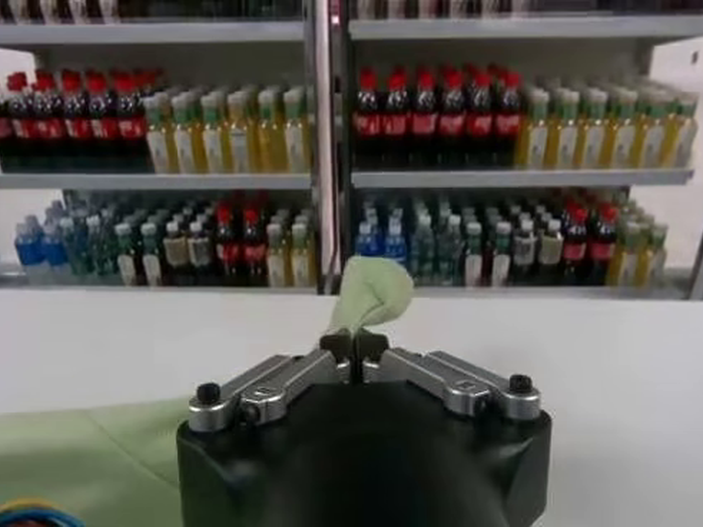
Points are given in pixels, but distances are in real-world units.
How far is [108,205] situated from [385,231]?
2.818 feet

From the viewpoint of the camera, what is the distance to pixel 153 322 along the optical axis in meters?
0.439

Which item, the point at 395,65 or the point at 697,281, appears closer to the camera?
the point at 697,281

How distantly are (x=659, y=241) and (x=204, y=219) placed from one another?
1.257 meters

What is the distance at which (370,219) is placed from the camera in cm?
135.4

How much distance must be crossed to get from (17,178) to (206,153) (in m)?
0.503

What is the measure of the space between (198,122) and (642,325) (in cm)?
114.3

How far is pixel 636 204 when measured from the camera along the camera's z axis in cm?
136.3

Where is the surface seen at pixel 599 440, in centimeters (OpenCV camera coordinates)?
(16.1, 11.5, 30.0)

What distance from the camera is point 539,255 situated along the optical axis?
4.208ft

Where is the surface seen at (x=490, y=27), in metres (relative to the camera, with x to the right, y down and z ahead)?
(0.322, -0.545, 1.090)

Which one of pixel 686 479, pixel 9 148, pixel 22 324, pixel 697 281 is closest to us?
pixel 686 479

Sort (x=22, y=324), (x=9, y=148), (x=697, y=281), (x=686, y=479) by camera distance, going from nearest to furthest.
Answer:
(x=686, y=479) < (x=22, y=324) < (x=697, y=281) < (x=9, y=148)

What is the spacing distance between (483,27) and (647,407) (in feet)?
3.301

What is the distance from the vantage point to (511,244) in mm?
1282

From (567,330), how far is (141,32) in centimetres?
117.4

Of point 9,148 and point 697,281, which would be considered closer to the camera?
point 697,281

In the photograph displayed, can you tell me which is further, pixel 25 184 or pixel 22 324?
pixel 25 184

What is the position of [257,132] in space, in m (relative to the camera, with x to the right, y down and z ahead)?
(-0.245, -0.340, 1.244)

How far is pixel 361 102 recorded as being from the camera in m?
1.176

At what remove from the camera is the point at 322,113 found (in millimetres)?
1061

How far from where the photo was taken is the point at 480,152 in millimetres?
1220

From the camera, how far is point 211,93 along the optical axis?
1242 mm
